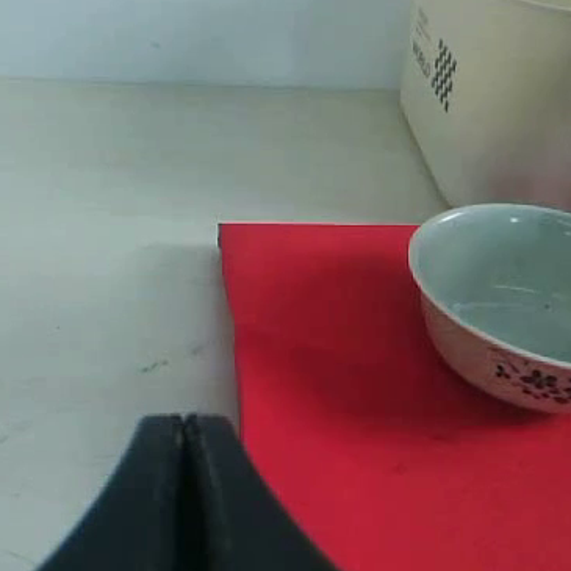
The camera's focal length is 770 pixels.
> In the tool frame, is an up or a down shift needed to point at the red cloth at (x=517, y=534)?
Down.
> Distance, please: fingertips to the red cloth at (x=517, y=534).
Roughly 23.2 cm.
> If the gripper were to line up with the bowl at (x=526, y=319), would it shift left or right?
Right.
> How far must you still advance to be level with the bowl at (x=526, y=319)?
Roughly 25.7 cm.
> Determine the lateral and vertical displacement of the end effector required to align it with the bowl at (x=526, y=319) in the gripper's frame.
17.3 cm to the right and 9.1 cm down.
